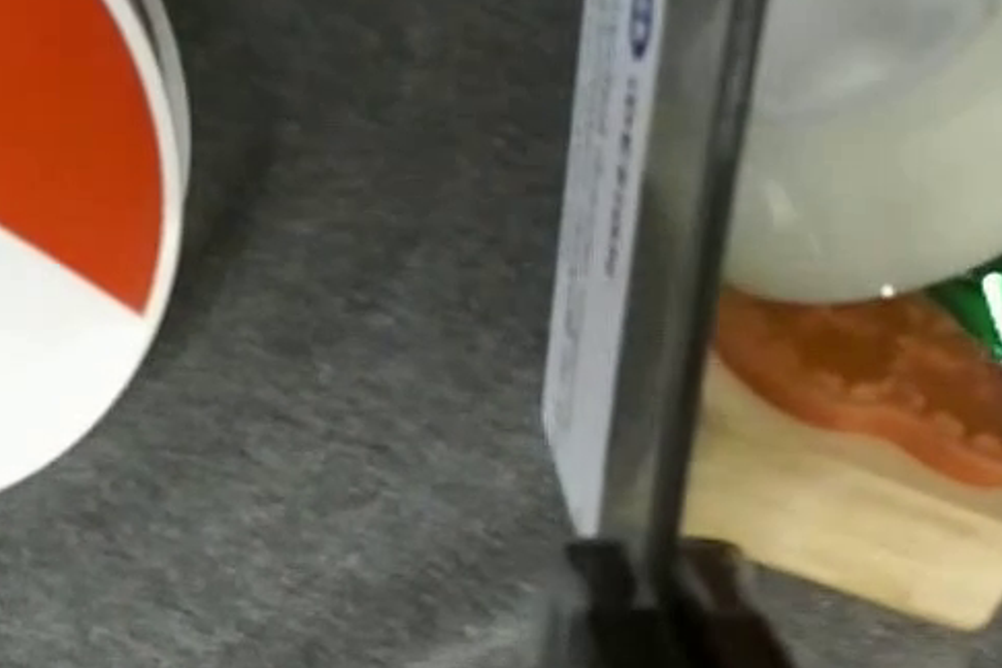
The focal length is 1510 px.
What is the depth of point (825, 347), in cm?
18.6
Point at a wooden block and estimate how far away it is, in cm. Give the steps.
Pixel: (833, 512)
Endpoints: (838, 588), (889, 444)
Span in pixels = √((889 - 838)² + (588 - 444)²) = 153 px
True span ≈ 2.0 cm
Distance from the camera = focal length · true span / span in pixels = 1510 · 2.0 / 153 = 19.7 cm
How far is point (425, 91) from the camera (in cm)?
21.9
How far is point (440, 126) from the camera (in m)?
0.222
